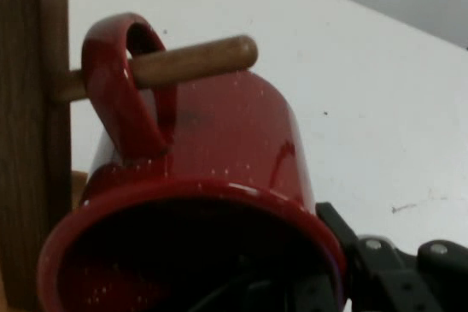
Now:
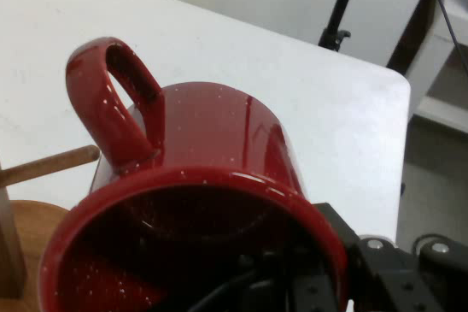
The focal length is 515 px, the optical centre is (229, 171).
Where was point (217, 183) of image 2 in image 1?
moved
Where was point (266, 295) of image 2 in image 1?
moved
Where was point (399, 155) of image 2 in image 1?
out of view
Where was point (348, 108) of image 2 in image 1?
out of view
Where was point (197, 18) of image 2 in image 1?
[326, 2]
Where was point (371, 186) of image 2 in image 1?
out of view
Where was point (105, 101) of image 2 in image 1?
moved
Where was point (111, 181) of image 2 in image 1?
moved
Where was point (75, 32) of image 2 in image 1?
out of view
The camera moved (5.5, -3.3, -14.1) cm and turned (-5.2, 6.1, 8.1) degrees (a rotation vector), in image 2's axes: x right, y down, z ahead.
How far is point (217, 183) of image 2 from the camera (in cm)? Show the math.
In image 1: it moved, so can't triangulate
Estimated depth ~ 13.1 cm
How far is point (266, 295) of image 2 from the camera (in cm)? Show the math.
In image 1: it moved, so can't triangulate
Estimated depth ~ 14.3 cm
